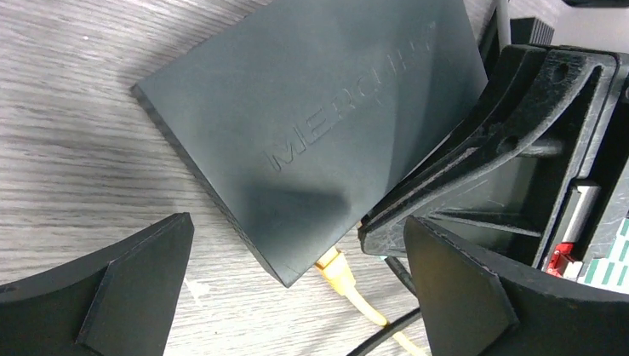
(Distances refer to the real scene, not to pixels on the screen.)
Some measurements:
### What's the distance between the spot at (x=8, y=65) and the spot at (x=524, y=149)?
The distance is about 19.3 centimeters.

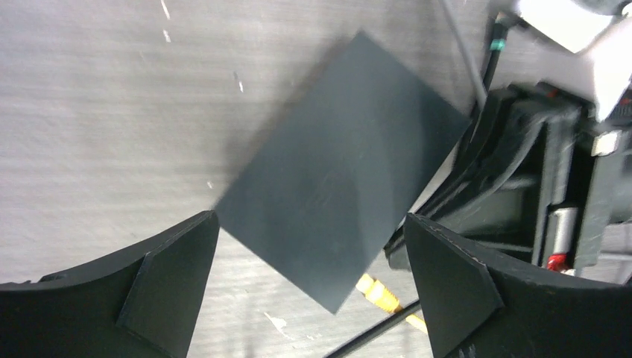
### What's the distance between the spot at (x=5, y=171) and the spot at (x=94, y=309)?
The distance is about 20.1 centimeters.

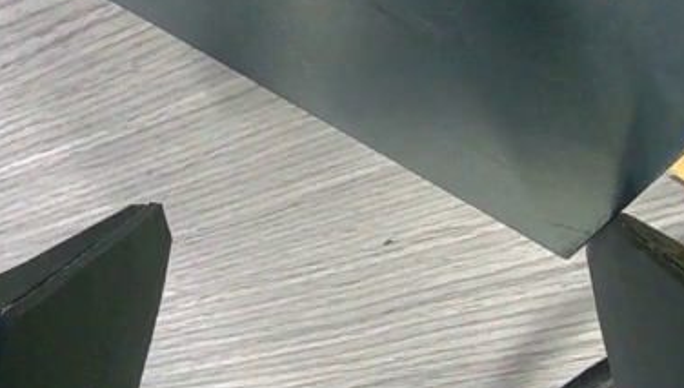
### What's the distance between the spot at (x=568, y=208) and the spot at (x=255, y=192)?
The distance is about 7.7 centimeters.

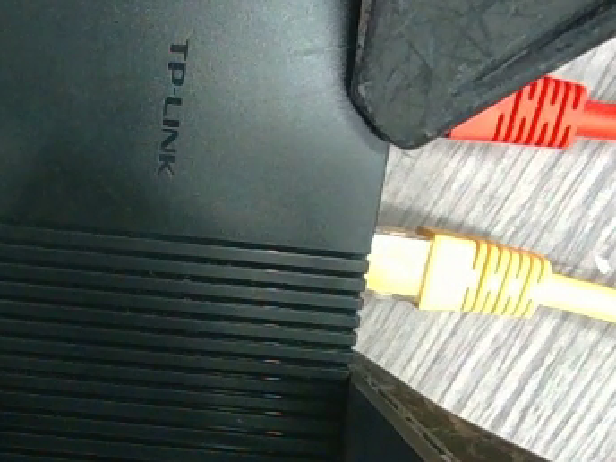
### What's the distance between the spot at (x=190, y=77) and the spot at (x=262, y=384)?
The distance is about 4.9 centimeters.

